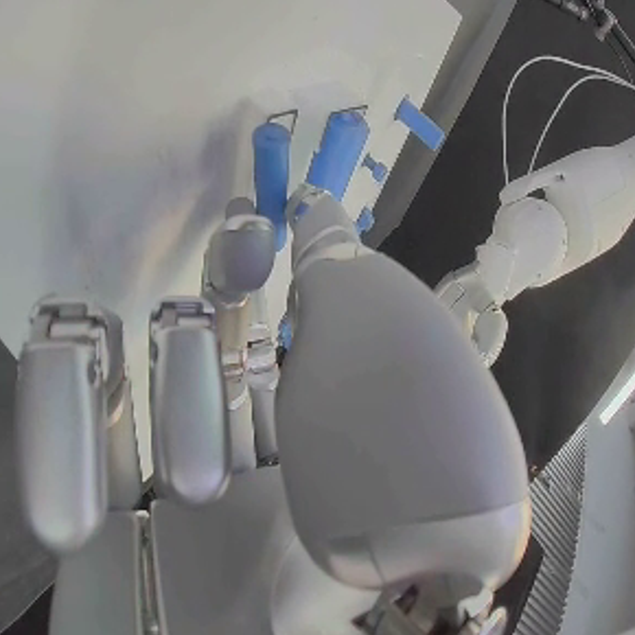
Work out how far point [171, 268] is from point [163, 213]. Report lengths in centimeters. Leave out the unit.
3.0

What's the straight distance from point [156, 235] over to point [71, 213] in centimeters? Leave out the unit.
4.0

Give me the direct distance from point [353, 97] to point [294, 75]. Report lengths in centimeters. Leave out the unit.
6.4

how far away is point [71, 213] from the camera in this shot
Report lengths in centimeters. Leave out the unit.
7.0

